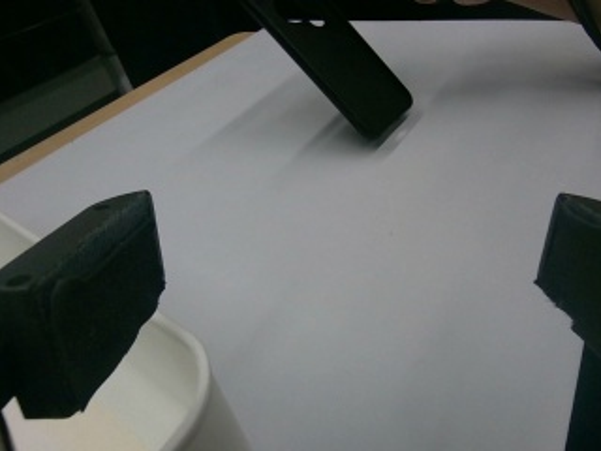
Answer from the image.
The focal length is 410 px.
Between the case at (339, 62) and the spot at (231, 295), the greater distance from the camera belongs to the case at (339, 62).
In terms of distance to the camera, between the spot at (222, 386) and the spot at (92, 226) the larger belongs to the spot at (222, 386).
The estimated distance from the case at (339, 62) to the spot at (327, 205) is 134 millimeters.
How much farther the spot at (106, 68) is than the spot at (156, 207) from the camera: 1435 millimeters.
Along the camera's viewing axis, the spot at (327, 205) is 302 millimeters out.
